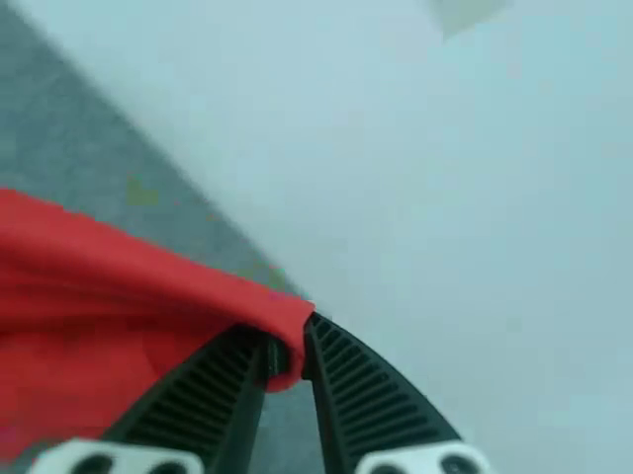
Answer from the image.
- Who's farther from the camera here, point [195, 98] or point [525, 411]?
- That's point [525, 411].
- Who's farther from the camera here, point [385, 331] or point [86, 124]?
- That's point [385, 331].
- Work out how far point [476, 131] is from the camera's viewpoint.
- Approximately 44.3 centimeters.
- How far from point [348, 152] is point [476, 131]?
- Roughly 13.2 centimeters.
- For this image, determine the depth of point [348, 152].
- About 48.8 centimeters.
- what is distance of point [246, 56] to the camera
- It's roughly 45.6 centimeters from the lens.
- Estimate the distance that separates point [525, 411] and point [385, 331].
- My estimate is 22.0 centimeters.
